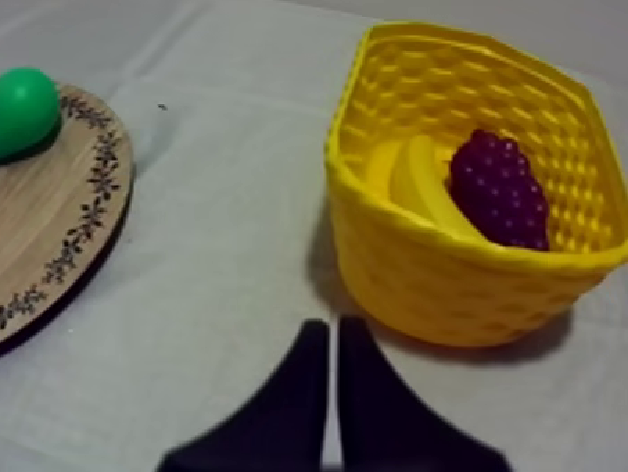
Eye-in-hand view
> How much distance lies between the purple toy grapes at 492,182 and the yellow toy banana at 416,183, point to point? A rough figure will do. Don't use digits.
Fifty-five millimetres
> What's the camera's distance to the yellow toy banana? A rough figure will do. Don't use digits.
Three hundred sixty-six millimetres
